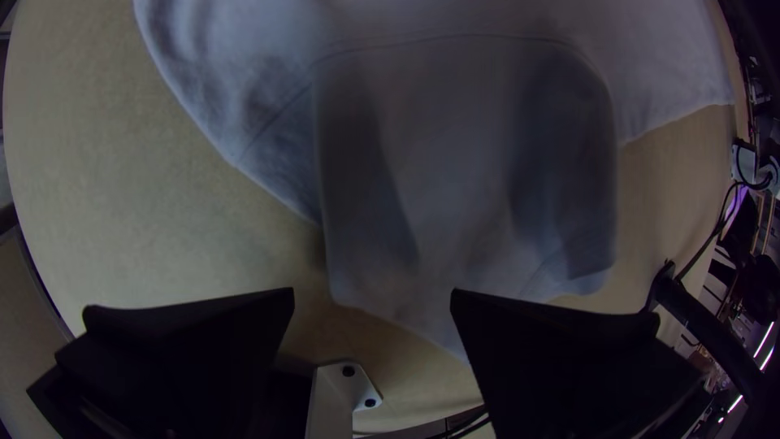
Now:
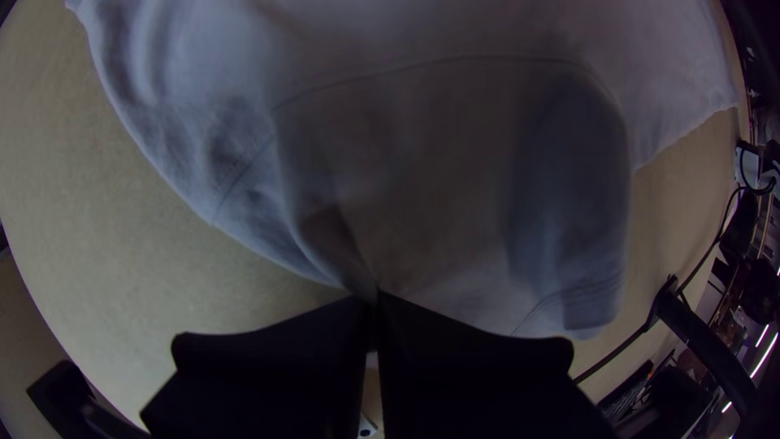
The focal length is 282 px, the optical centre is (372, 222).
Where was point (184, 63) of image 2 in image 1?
[228, 27]
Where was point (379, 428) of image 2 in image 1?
[384, 398]
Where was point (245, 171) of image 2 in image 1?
[275, 119]
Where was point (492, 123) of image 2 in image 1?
[493, 91]
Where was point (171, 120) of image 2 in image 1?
[211, 75]
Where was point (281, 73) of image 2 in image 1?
[317, 39]
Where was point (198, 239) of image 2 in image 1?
[224, 185]
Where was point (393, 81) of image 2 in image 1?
[411, 51]
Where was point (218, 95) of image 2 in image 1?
[258, 54]
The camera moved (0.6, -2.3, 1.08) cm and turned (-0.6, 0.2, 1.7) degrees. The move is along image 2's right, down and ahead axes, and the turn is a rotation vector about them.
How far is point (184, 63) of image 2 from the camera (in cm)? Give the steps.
Match in image 1: (228, 27)
Lens distortion: too large to triangulate
Estimated depth ≈ 7.4 cm
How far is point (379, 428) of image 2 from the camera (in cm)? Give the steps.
Match in image 1: (384, 398)
Lens distortion: too large to triangulate
Estimated depth ≈ 15.3 cm
